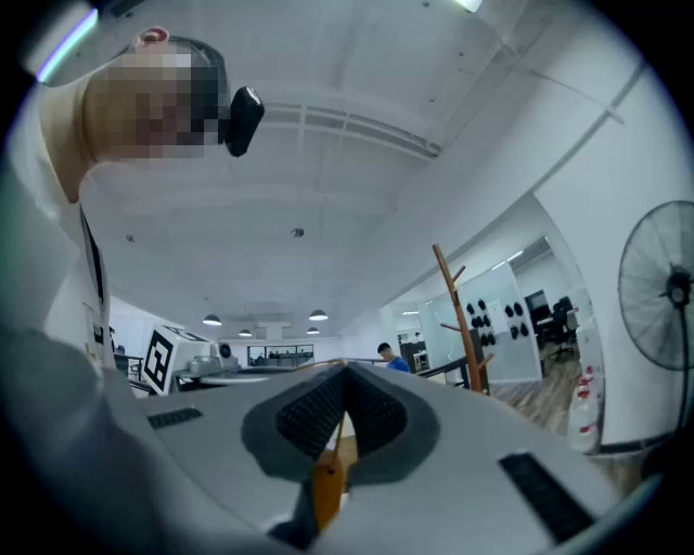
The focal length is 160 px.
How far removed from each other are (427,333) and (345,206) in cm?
384.6

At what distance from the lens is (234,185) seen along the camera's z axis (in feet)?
6.62

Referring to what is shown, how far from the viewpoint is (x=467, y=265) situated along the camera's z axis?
11.070 ft

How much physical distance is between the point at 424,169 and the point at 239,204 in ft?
9.78

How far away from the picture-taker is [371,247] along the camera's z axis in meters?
3.82

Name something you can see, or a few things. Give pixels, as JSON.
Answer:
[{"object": "handle", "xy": [324, 491]}]

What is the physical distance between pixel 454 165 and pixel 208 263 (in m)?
5.14

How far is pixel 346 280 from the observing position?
5040 mm

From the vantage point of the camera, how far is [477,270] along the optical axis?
10.319ft

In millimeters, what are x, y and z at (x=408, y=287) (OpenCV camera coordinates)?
(1029, 140, 2699)

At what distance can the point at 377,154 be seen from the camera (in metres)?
1.95

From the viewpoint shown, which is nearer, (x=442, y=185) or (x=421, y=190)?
(x=442, y=185)

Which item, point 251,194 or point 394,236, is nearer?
point 251,194

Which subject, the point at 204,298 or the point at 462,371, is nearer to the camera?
the point at 462,371

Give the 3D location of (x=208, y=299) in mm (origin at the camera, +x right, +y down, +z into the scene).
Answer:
(-4398, 634, 4228)

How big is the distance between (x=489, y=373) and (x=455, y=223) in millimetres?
3479

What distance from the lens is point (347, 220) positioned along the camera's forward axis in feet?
10.03

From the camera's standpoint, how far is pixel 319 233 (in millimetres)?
3254
